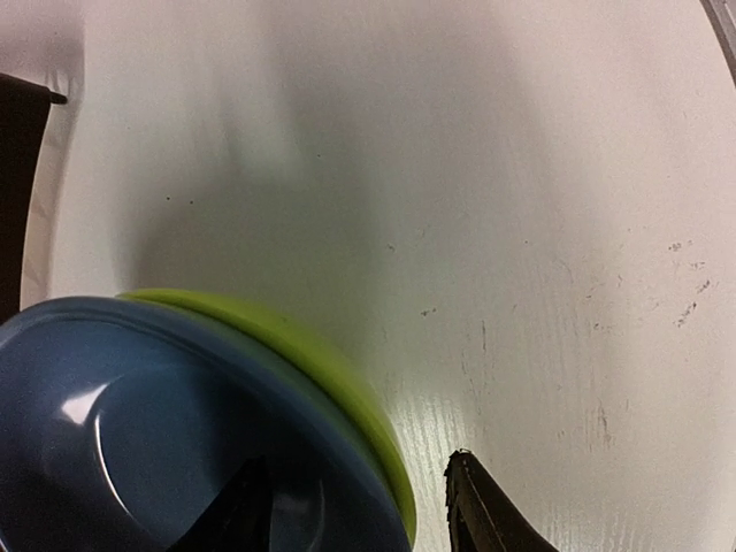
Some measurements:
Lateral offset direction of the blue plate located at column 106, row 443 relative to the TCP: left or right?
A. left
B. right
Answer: A
